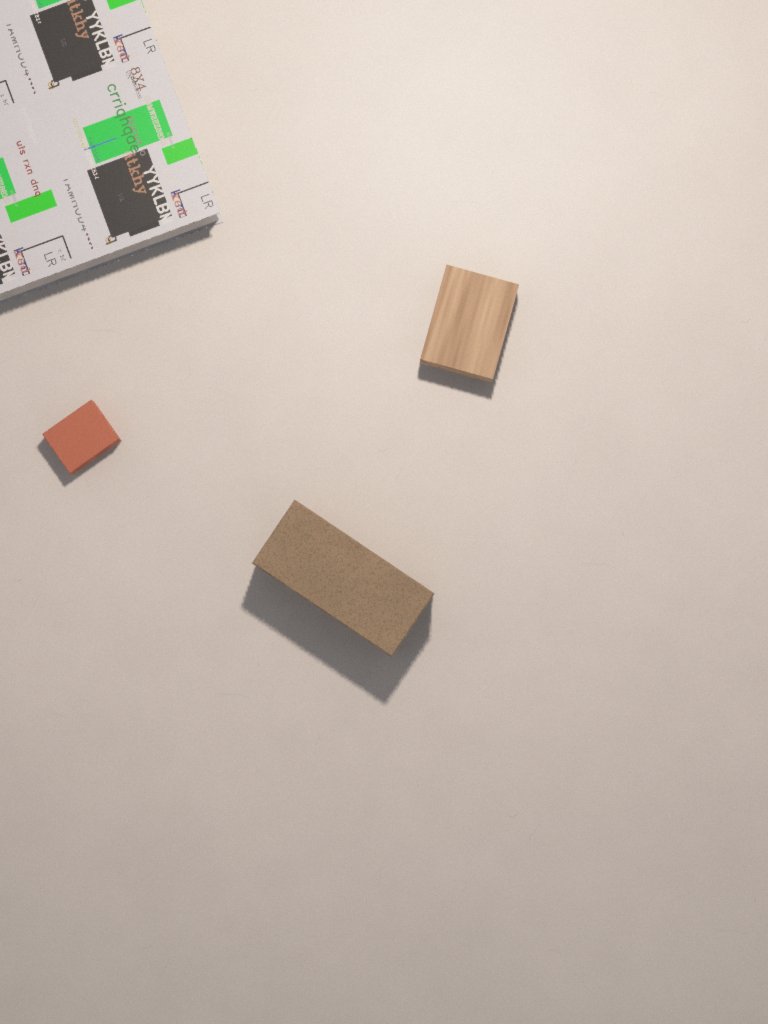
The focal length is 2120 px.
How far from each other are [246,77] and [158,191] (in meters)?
0.081

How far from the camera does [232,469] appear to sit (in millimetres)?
1075

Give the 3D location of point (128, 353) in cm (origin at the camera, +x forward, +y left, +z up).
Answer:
(107.7, 13.0, 8.1)

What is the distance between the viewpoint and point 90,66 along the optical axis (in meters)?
1.055

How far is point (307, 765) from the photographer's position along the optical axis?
3.508ft

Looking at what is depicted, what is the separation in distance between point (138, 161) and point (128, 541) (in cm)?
19.1

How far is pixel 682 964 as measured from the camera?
106.5 centimetres

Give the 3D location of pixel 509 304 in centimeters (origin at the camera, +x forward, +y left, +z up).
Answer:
(105.8, -6.3, 10.4)

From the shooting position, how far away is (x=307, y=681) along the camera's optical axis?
3.513 feet

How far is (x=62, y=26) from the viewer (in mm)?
1056

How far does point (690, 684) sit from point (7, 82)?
0.457 m

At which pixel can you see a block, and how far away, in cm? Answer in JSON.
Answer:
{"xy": [469, 323], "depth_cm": 105.8}

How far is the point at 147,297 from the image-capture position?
3.536 ft

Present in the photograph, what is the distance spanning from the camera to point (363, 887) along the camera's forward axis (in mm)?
1067

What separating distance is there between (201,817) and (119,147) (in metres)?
0.338
